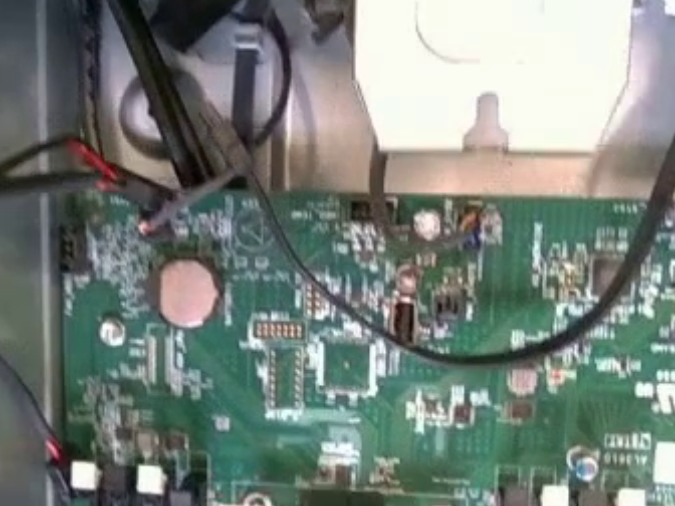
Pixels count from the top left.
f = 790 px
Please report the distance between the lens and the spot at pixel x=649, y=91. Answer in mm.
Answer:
238
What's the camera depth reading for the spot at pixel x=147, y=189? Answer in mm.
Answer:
204
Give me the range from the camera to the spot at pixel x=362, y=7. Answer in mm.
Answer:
148
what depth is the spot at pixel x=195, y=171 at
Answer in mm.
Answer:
245
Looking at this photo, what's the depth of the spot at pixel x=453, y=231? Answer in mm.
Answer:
232
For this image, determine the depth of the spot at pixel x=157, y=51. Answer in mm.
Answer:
240
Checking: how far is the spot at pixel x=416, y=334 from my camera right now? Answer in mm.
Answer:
232
